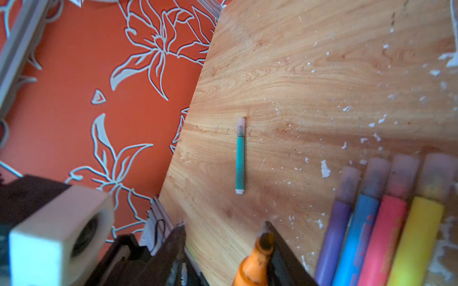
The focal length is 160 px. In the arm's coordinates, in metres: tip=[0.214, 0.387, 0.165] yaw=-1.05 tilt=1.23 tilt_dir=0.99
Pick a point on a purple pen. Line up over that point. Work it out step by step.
Purple pen: at (332, 242)
Going straight down, the gripper lands at: (324, 232)
Error right in the picture ≈ 0.006 m
Error up in the picture ≈ -0.008 m
Picture right, in the arm's axes = (cos(yaw), sin(yaw)) = (cos(-1.05), sin(-1.05)) = (0.498, -0.867)
Picture up, in the arm's axes = (-sin(yaw), cos(yaw)) = (0.867, 0.498)
Move = error right × picture right + error up × picture up = 0.006 × (0.498, -0.867) + (-0.008) × (0.867, 0.498) = (-0.004, -0.009) m
Target = tip + move = (0.214, 0.387) + (-0.004, -0.009) = (0.210, 0.378) m
Length of the move = √((-0.004)² + (-0.009)²) = 0.010 m
Already lined up (within 0.02 m)? 0.010 < 0.02, so yes
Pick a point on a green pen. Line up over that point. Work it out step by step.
Green pen: at (239, 163)
Going straight down, the gripper lands at: (324, 232)
Error right in the picture ≈ -0.109 m
Error up in the picture ≈ 0.107 m
Picture right, in the arm's axes = (cos(yaw), sin(yaw)) = (cos(-1.05), sin(-1.05)) = (0.498, -0.867)
Picture up, in the arm's axes = (-sin(yaw), cos(yaw)) = (0.867, 0.498)
Move = error right × picture right + error up × picture up = -0.109 × (0.498, -0.867) + 0.107 × (0.867, 0.498) = (0.038, 0.148) m
Target = tip + move = (0.214, 0.387) + (0.038, 0.148) = (0.252, 0.535) m
Length of the move = √(0.038² + 0.148²) = 0.153 m
Already lined up (within 0.02 m)? 0.153 ≥ 0.02, so no
